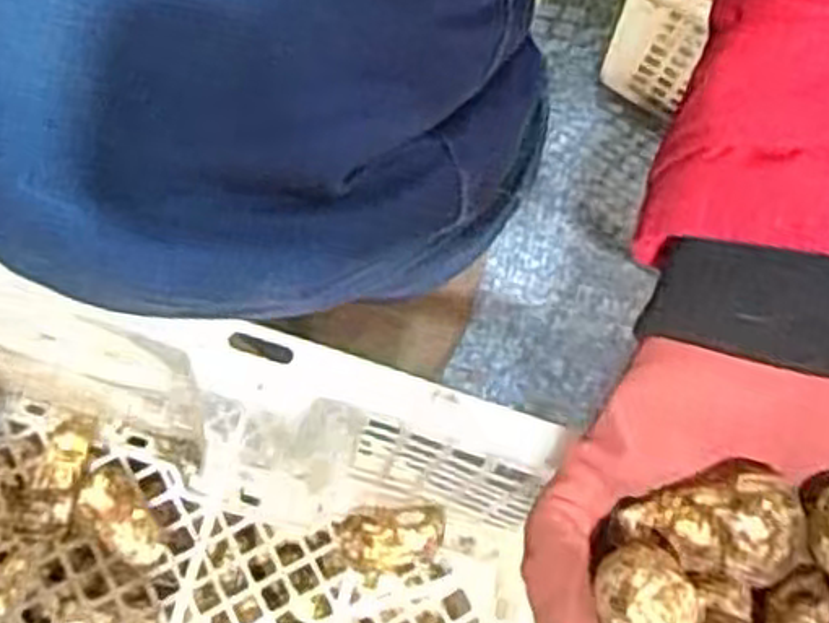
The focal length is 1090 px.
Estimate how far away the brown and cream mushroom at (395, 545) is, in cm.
47.0
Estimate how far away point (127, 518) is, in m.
0.461
